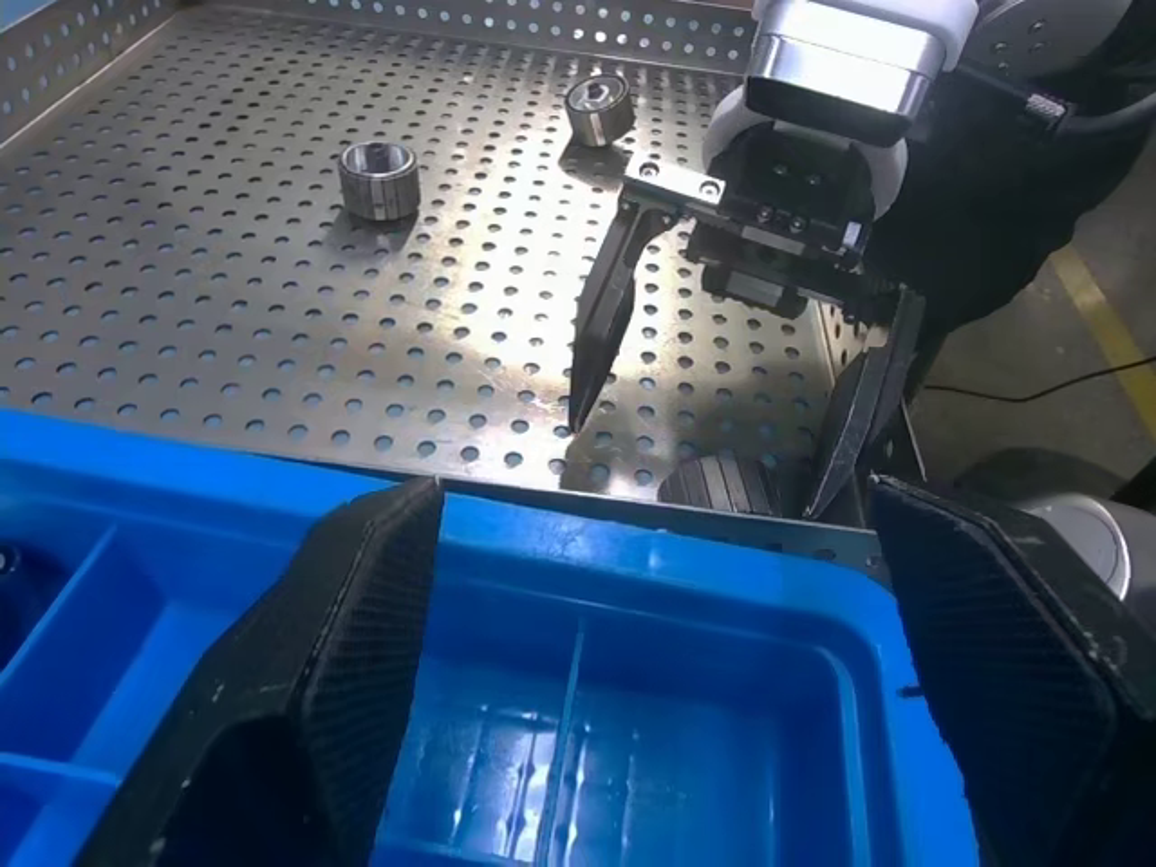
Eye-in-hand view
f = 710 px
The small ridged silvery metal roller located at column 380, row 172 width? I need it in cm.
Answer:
3.5
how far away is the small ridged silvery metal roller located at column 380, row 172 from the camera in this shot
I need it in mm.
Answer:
343
